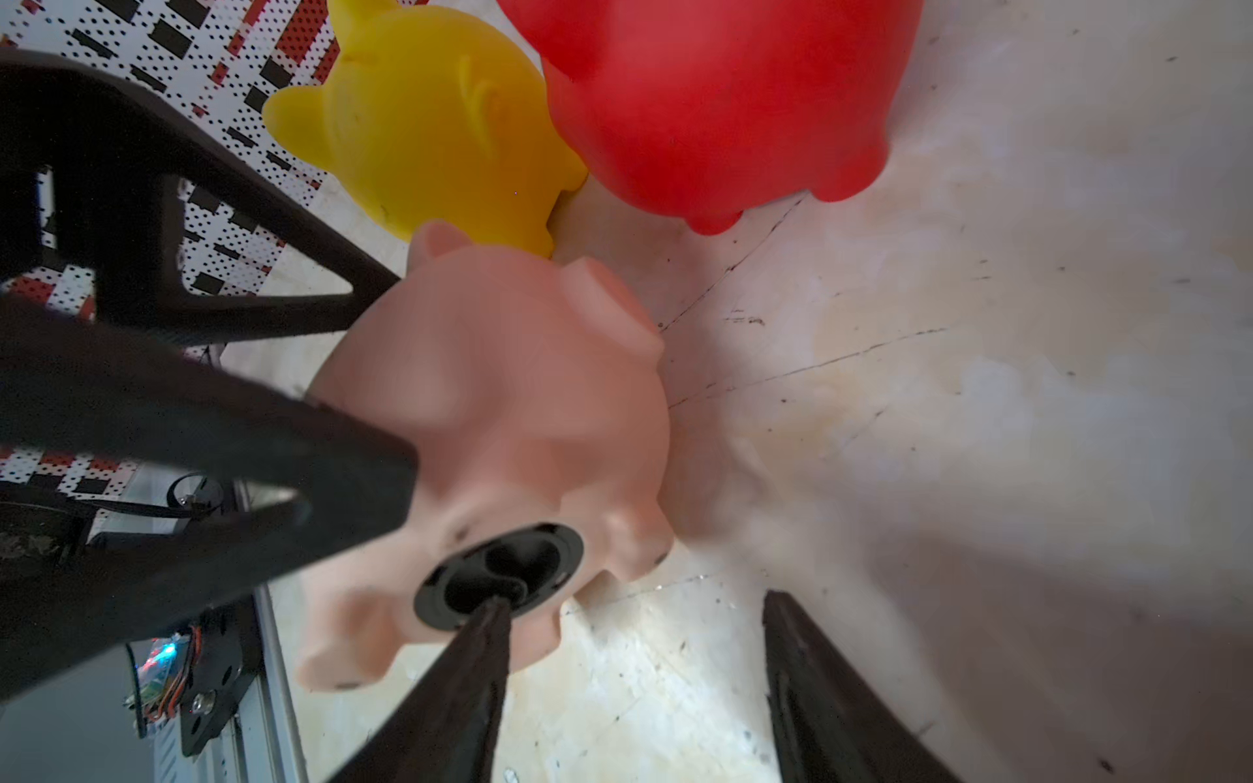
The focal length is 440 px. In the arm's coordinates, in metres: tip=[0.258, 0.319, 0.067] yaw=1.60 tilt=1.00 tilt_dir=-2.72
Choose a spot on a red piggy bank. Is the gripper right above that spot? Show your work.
Red piggy bank: pixel (720, 104)
Where the gripper would land: (722, 624)
Offset right in the image ≈ 0.034 m
Offset up in the image ≈ 0.119 m
Image right, in the arm's axes = (cos(yaw), sin(yaw)) = (cos(1.60), sin(1.60)) = (-0.029, 1.000)
Image up, in the arm's axes = (-sin(yaw), cos(yaw)) = (-1.000, -0.029)
Move = offset right × image right + offset up × image up = 0.034 × (-0.029, 1.000) + 0.119 × (-1.000, -0.029) = (-0.120, 0.031) m
Goal = tip + move = (0.258, 0.319) + (-0.120, 0.031) = (0.138, 0.350) m
Length of the move = √((-0.120)² + 0.031²) = 0.124 m
Lined up (within 0.02 m)? 0.124 ≥ 0.02, so no
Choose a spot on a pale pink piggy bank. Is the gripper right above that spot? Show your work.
Pale pink piggy bank: pixel (498, 360)
Where the gripper would land: (722, 624)
Offset right in the image ≈ -0.016 m
Offset up in the image ≈ 0.051 m
Image right, in the arm's axes = (cos(yaw), sin(yaw)) = (cos(1.60), sin(1.60)) = (-0.029, 1.000)
Image up, in the arm's axes = (-sin(yaw), cos(yaw)) = (-1.000, -0.029)
Move = offset right × image right + offset up × image up = -0.016 × (-0.029, 1.000) + 0.051 × (-1.000, -0.029) = (-0.051, -0.017) m
Goal = tip + move = (0.258, 0.319) + (-0.051, -0.017) = (0.207, 0.302) m
Length of the move = √((-0.051)² + (-0.017)²) = 0.054 m
Lined up (within 0.02 m)? 0.054 ≥ 0.02, so no
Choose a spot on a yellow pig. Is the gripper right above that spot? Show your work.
Yellow pig: pixel (428, 126)
Where the gripper would land: (722, 624)
Offset right in the image ≈ -0.077 m
Offset up in the image ≈ 0.166 m
Image right, in the arm's axes = (cos(yaw), sin(yaw)) = (cos(1.60), sin(1.60)) = (-0.029, 1.000)
Image up, in the arm's axes = (-sin(yaw), cos(yaw)) = (-1.000, -0.029)
Move = offset right × image right + offset up × image up = -0.077 × (-0.029, 1.000) + 0.166 × (-1.000, -0.029) = (-0.164, -0.082) m
Goal = tip + move = (0.258, 0.319) + (-0.164, -0.082) = (0.094, 0.237) m
Length of the move = √((-0.164)² + (-0.082)²) = 0.183 m
Lined up (within 0.02 m)? 0.183 ≥ 0.02, so no
